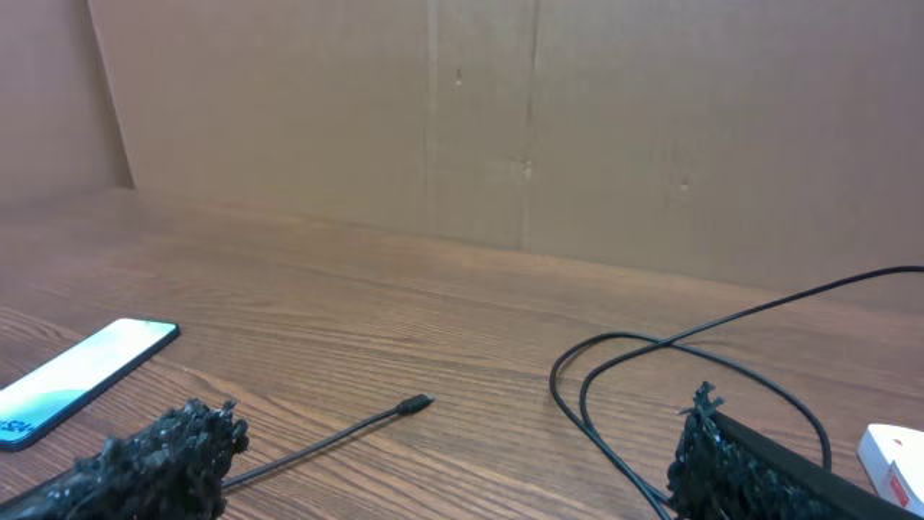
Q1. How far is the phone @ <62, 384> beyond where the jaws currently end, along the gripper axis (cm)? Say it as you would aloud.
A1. Twenty-three centimetres

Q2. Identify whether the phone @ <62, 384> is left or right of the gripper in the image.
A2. Left

